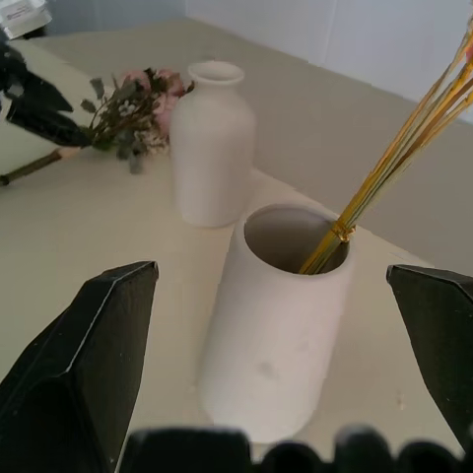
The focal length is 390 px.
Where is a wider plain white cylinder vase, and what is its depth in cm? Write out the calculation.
Location: (272, 332)
Opposite edges: (215, 306), (335, 338)
Span in the image = √((335 - 215)² + (338 - 306)²) = 124 px
Real span ≈ 6.2 cm
Depth = focal length · real span / span in the image = 390 · 6.2 / 124 = 19.5 cm
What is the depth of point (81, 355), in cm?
6.0
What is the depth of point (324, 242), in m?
0.19
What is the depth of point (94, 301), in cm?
7.1
